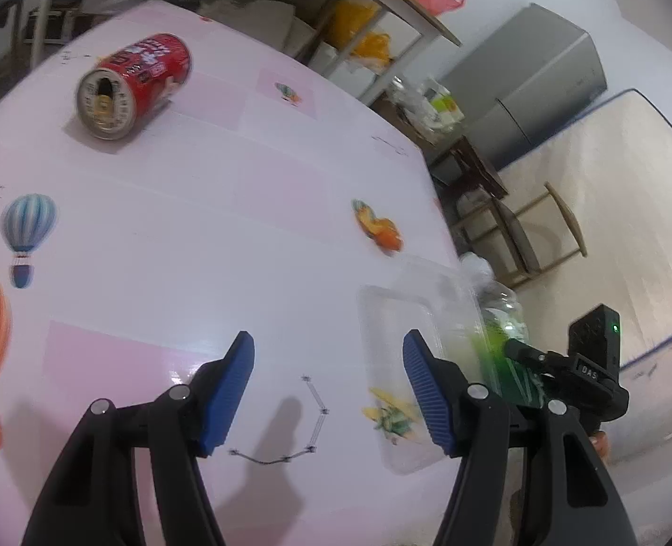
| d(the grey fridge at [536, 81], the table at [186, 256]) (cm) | 198 |
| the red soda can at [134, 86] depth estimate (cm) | 12 |
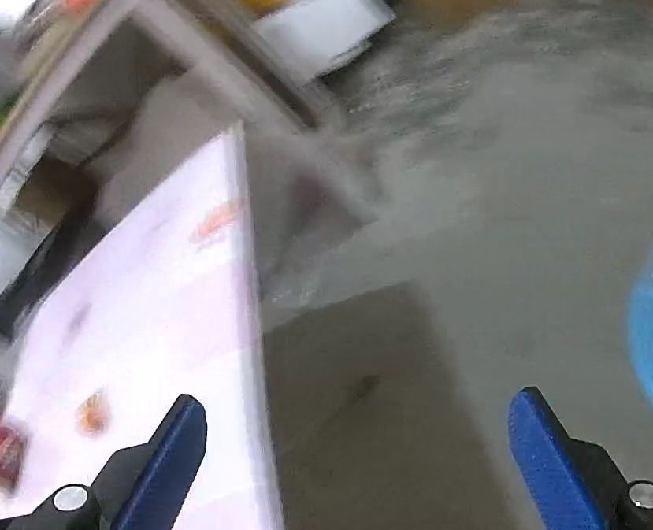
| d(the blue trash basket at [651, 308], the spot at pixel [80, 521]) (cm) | 46 |
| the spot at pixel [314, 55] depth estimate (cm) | 150 |
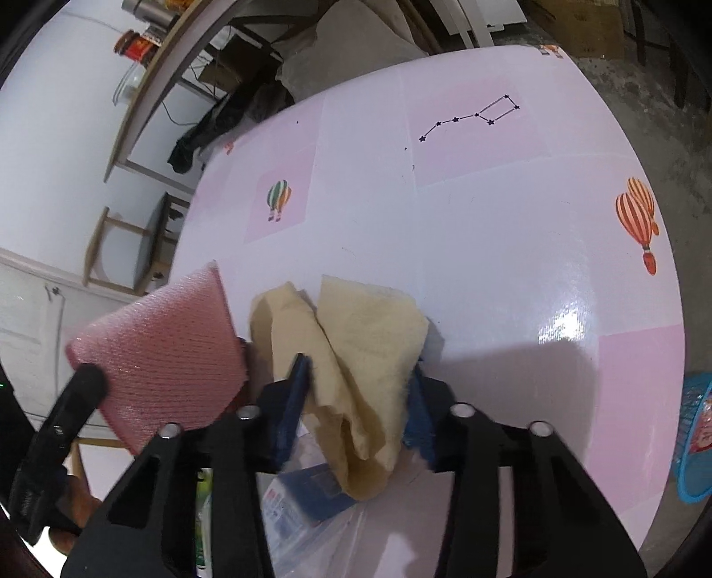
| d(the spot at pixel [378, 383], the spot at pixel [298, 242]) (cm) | 15 |
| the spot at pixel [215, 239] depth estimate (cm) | 33 |
